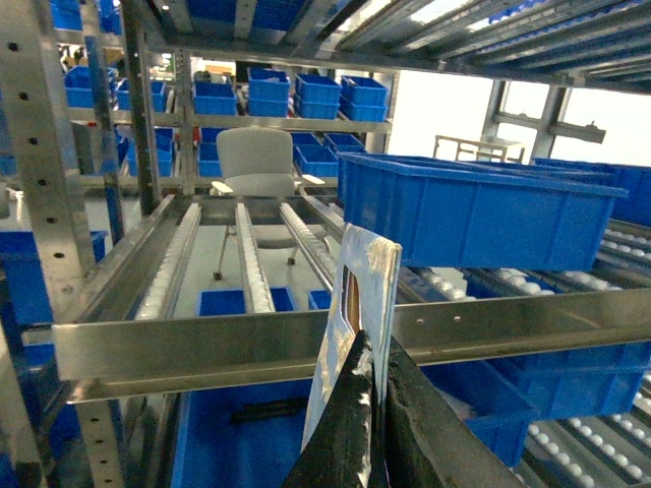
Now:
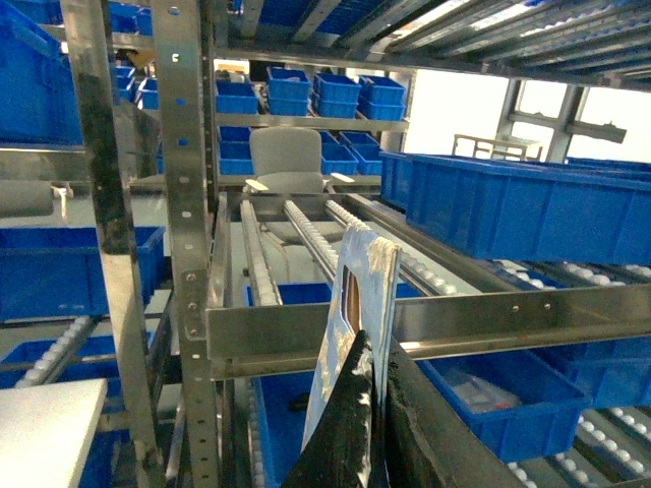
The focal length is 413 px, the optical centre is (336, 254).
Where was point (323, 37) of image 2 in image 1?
[267, 33]
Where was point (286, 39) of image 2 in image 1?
[228, 35]
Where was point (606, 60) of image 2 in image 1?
[563, 57]
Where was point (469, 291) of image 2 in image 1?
hidden
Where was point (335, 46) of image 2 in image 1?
[281, 43]
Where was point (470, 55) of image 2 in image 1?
[422, 52]
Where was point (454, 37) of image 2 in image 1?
[400, 32]
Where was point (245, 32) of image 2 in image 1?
[181, 28]
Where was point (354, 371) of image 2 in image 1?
on the gripper
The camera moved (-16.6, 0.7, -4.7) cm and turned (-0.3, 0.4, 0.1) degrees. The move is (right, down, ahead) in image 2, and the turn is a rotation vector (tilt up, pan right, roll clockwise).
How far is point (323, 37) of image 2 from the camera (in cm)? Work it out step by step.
In image 1: (267, 33)
Lens distortion: small
Without the rotation = (267, 33) rotated by (0.3, -0.4, -0.1) degrees = (263, 30)
Parallax in x = 263 − 323 = -60 px
Pixels from centre = 263 − 336 = -73 px
Depth = (focal length × move right − pixels from centre × move ahead) / parallax = (413 × (-16.6) − (-73) × (-4.7)) / (-60) = (-6855.8 − 343.1) / (-60) = -7198.9 / (-60) = 120.0 cm
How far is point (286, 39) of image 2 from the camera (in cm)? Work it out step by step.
In image 1: (228, 35)
Lens distortion: small
Without the rotation = (228, 35) rotated by (0.3, -0.4, -0.1) degrees = (224, 32)
Parallax in x = 224 − 286 = -62 px
Pixels from centre = 224 − 336 = -112 px
Depth = (focal length × move right − pixels from centre × move ahead) / parallax = (413 × (-16.6) − (-112) × (-4.7)) / (-62) = (-6855.8 − 526.4) / (-62) = -7382.2 / (-62) = 119.1 cm
